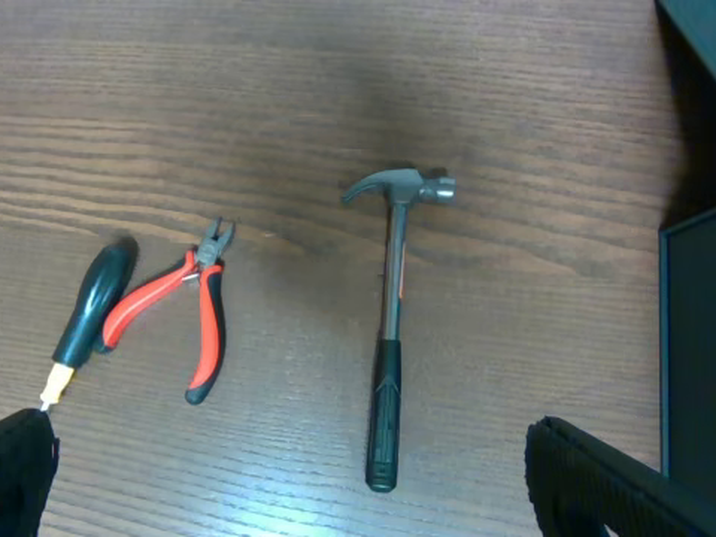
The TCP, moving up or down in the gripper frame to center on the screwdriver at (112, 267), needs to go 2.1 inches down.
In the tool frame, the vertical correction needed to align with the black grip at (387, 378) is 4.0 inches down.
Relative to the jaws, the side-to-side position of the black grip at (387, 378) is 2.1 inches to the right.
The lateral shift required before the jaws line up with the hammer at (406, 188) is 2.7 inches to the right.
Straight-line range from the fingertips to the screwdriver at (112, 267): 8.8 inches.
